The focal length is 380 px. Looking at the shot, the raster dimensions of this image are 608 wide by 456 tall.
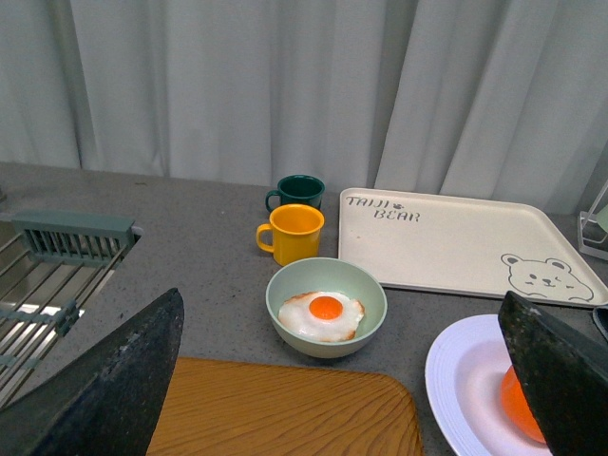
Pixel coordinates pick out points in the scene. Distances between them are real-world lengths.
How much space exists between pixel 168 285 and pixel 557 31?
67.8 cm

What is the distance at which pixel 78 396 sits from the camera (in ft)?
0.204

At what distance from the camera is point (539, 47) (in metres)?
0.564

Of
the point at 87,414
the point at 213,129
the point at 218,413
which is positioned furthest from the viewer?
the point at 213,129

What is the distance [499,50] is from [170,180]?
2.050 feet

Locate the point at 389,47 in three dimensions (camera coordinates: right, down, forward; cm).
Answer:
(13.9, -30.0, 60.9)

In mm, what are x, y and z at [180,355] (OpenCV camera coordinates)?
(-134, 134, 415)

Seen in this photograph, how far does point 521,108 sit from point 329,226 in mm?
370

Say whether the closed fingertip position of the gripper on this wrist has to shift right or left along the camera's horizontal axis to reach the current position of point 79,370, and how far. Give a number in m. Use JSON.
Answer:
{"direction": "left", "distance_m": 0.051}

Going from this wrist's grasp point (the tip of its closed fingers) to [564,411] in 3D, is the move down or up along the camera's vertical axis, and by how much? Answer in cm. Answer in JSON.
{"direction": "down", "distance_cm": 1.8}

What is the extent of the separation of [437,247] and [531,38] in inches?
13.39

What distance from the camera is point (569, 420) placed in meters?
0.076

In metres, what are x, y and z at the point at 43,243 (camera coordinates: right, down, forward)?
(-0.447, 0.017, 0.645)

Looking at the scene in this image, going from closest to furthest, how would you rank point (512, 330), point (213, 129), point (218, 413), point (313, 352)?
point (512, 330)
point (218, 413)
point (313, 352)
point (213, 129)

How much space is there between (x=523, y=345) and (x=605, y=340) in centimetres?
50.8

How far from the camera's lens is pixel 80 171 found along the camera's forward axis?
786 mm

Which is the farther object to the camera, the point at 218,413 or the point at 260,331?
the point at 260,331

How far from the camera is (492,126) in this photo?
0.636 m

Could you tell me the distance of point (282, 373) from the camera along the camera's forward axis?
386 millimetres

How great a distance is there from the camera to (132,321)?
0.083 meters

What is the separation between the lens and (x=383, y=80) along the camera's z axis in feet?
2.084

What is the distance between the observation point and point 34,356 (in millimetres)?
458

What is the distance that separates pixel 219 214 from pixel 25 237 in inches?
12.92

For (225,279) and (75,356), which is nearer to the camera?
(75,356)

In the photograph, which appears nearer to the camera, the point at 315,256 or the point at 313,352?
the point at 313,352

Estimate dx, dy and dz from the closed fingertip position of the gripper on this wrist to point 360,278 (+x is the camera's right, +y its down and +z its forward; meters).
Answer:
(0.059, 0.036, 0.361)

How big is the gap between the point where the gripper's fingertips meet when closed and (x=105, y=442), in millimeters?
60
